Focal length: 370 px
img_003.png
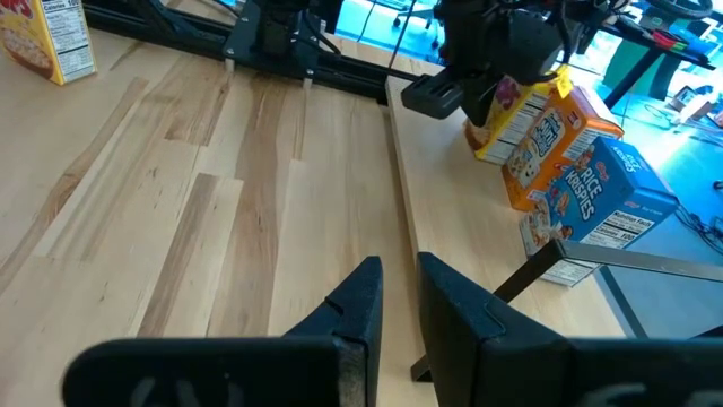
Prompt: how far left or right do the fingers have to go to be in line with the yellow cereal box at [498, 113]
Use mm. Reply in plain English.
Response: Looks like 141 millimeters right.

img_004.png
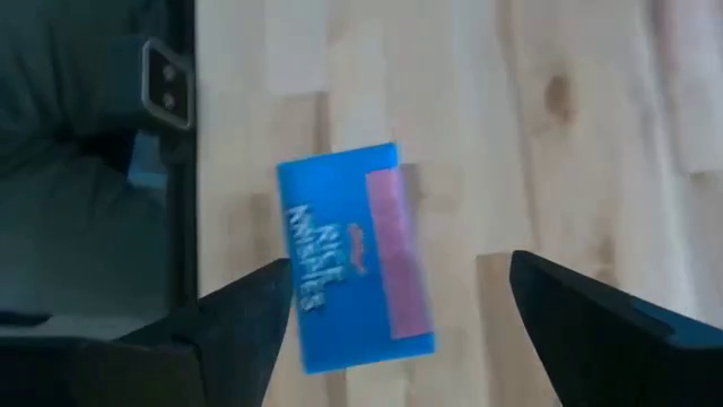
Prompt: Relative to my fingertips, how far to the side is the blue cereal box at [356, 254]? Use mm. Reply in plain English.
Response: Close to 14 millimeters left.

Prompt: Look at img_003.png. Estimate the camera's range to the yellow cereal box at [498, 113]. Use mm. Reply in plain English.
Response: That's 422 millimeters.

